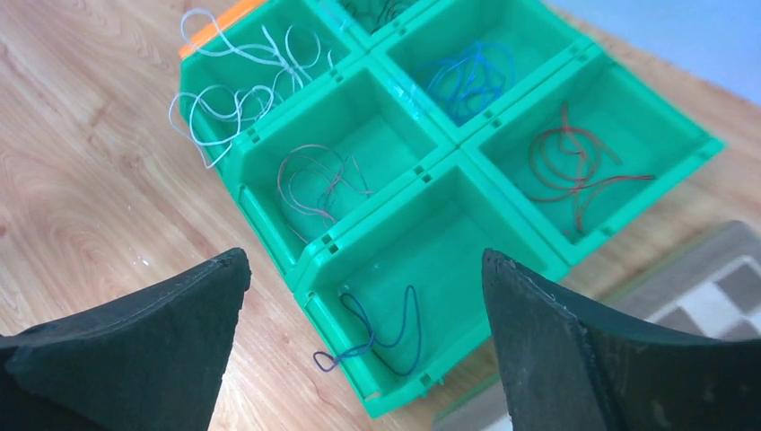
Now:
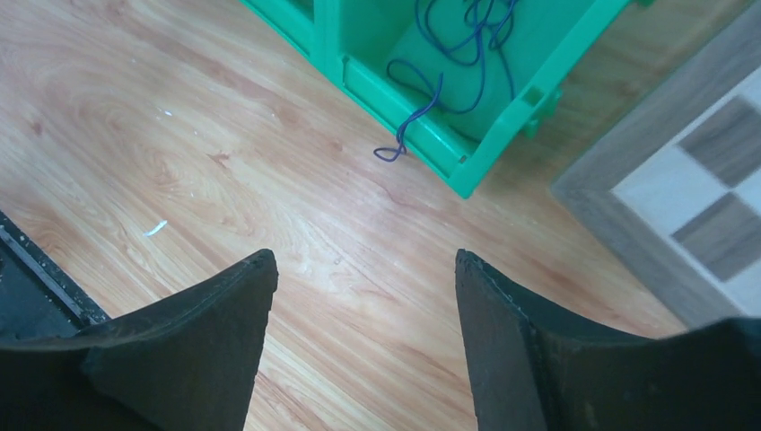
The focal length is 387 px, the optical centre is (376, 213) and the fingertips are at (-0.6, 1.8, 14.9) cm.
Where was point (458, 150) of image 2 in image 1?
[375, 387]
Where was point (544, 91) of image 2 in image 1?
[432, 379]
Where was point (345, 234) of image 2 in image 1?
[273, 415]
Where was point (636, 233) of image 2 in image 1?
out of view
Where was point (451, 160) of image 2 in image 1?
[370, 391]
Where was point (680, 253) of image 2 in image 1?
out of view
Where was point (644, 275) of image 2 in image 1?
out of view
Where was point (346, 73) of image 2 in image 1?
[309, 302]
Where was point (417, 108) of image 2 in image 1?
[353, 346]
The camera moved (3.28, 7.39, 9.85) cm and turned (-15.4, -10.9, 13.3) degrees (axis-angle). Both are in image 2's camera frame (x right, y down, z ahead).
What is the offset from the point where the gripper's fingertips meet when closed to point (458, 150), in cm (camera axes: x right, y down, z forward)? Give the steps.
In image 1: (375, 387)
Lens distortion: small
Corrected for the turn = (375, 387) rotated by (15.4, 10.9, -13.3) degrees = (473, 264)
Shift in y = 264 - 150 = 114 px
Pixels from centre = 264 - 213 = 51 px
Depth = (focal length * move down - pixels from centre * move ahead) / shift = (387 * 7.39 - 51 * 9.85) / 114 = (2859.93 - 502.35) / 114 = 2357.58 / 114 = 20.7 cm
Right of the camera = (x - centre x) * depth / focal length = (458 - 376) * 20.7 / 387 = 4.4 cm
Down from the camera = (y - centre y) * depth / focal length = (150 - 213) * 20.7 / 387 = -3.4 cm
From the fingertips = (right, down, depth) - fingertips = (4.4, -3.4, 20.7) - (-0.6, 1.8, 14.9) = (5.0, -5.2, 5.8) cm
Is that point where the fingertips would close? no
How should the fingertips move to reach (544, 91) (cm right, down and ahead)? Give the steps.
In image 1: (432, 379)
Lens distortion: small
Corrected for the turn = (432, 379) rotated by (15.4, 10.9, -13.3) degrees = (528, 247)
Shift in y = 247 - 91 = 156 px
Pixels from centre = 247 - 213 = 34 px
Depth = (focal length * move down - pixels from centre * move ahead) / shift = (387 * 7.39 - 34 * 9.85) / 156 = (2859.93 - 334.9) / 156 = 2525.03 / 156 = 16.2 cm
Right of the camera = (x - centre x) * depth / focal length = (544 - 376) * 16.2 / 387 = 7.0 cm
Down from the camera = (y - centre y) * depth / focal length = (91 - 213) * 16.2 / 387 = -5.1 cm
From the fingertips = (right, down, depth) - fingertips = (7.0, -5.1, 16.2) - (-0.6, 1.8, 14.9) = (7.6, -6.9, 1.3) cm
Is that point where the fingertips would close? no
